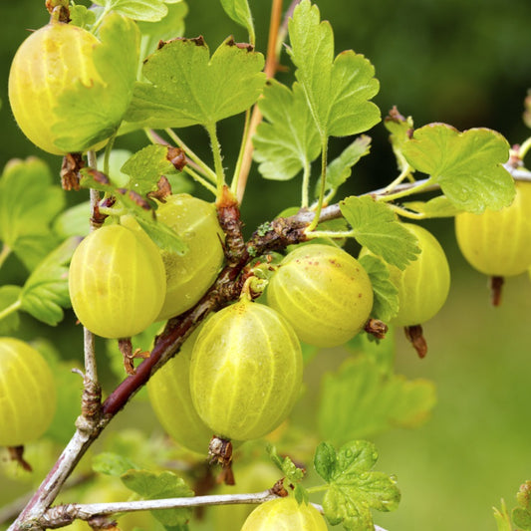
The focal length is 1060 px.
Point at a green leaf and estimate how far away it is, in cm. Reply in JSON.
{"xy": [196, 84], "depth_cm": 18.8}
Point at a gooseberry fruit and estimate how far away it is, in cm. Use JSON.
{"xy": [245, 371], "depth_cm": 18.4}
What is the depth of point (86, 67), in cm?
17.6
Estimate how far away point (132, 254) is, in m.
0.179
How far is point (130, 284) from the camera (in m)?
0.178
